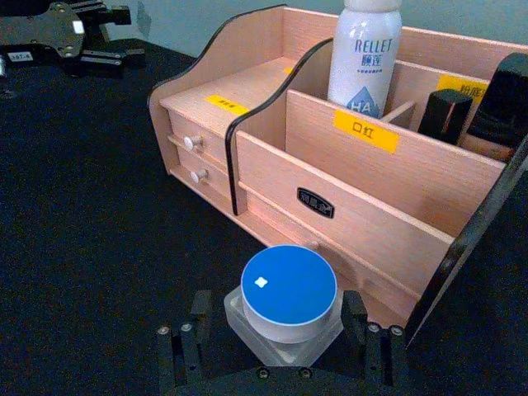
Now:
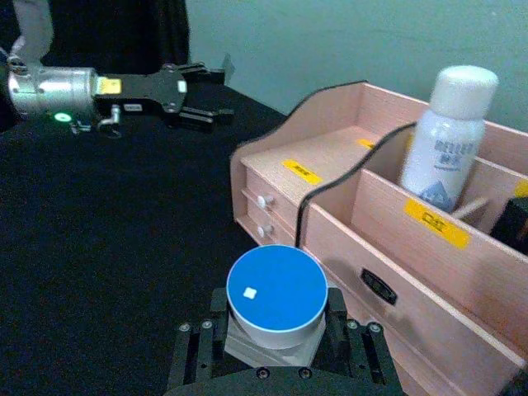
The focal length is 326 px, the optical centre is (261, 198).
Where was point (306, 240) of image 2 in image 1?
[239, 173]
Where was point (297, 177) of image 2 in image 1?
[223, 111]
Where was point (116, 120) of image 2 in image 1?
[2, 73]
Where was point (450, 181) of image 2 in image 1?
[374, 85]
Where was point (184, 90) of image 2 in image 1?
[81, 31]
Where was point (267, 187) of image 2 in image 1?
[193, 126]
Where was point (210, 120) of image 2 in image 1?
[119, 63]
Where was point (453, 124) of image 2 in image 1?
[370, 19]
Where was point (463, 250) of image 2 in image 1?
[393, 152]
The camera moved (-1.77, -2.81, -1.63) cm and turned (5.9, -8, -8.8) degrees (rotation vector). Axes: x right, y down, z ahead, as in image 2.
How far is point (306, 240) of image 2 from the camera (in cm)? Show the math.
In image 1: (239, 173)
Lens distortion: small
Corrected for the turn = (239, 173) rotated by (-5.9, 8, 8.8) degrees = (286, 207)
Shift in y = 207 - 240 = -33 px
Pixels from centre = 207 - 198 = 9 px
Depth = (focal length * move down - pixels from centre * move ahead) / shift = (326 * (-2.81) - 9 * (-1.63)) / (-33) = (-916.06 - (-14.67)) / (-33) = -901.39 / (-33) = 27.3 cm
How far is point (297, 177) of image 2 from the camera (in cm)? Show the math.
In image 1: (223, 111)
Lens distortion: small
Corrected for the turn = (223, 111) rotated by (-5.9, 8, 8.8) degrees = (280, 145)
Shift in y = 145 - 177 = -32 px
Pixels from centre = 145 - 198 = -53 px
Depth = (focal length * move down - pixels from centre * move ahead) / shift = (326 * (-2.81) - (-53) * (-1.63)) / (-32) = (-916.06 - 86.39) / (-32) = -1002.45 / (-32) = 31.3 cm
